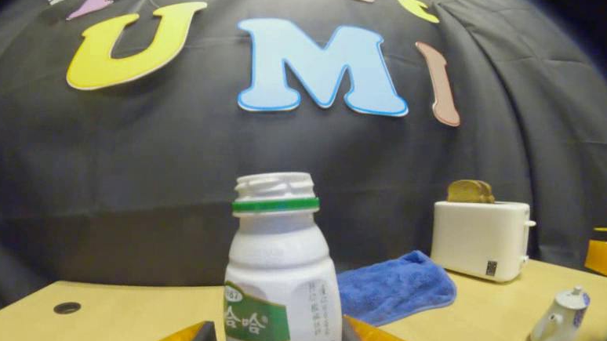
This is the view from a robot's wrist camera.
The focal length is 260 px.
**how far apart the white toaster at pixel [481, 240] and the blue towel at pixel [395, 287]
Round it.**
9 inches

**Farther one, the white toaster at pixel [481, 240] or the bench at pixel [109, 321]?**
the white toaster

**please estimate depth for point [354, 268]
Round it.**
20 inches

